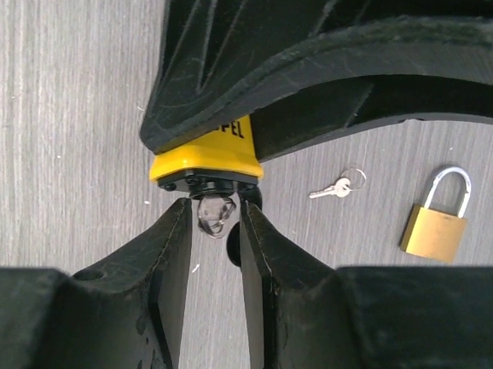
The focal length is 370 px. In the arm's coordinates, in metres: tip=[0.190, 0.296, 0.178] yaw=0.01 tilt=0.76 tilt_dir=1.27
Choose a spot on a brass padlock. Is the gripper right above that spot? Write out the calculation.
Brass padlock: at (434, 227)
Going straight down, the gripper lands at: (212, 204)
Gap right in the picture ≈ 0.274 m
Gap up in the picture ≈ -0.083 m
Picture right, in the arm's axes = (cos(yaw), sin(yaw)) = (cos(0.01), sin(0.01)) = (1.000, 0.010)
Picture up, in the arm's axes = (-sin(yaw), cos(yaw)) = (-0.010, 1.000)
Move = gap right × picture right + gap up × picture up = 0.274 × (1.000, 0.010) + (-0.083) × (-0.010, 1.000) = (0.275, -0.080) m
Goal = tip + move = (0.190, 0.296) + (0.275, -0.080) = (0.465, 0.216) m
Length of the move = √(0.275² + (-0.080)²) = 0.286 m
Lined up (within 0.02 m)? 0.286 ≥ 0.02, so no
